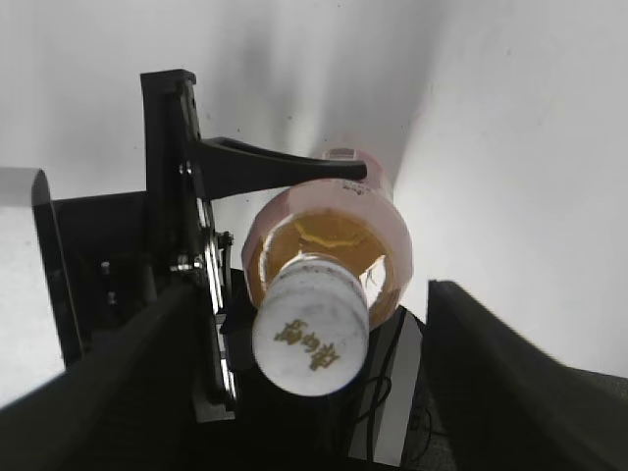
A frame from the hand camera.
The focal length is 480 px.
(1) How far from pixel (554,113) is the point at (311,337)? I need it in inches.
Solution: 10.0 inches.
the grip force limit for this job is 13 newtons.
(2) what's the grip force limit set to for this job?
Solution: the grip force limit is 13 newtons.
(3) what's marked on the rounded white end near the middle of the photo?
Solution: brownish-gold blotchy marks
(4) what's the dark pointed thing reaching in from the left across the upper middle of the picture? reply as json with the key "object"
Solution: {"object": "gripper finger"}
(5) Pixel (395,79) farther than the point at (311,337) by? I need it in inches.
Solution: 7.5 inches.
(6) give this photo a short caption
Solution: black gripper around a round-ended object
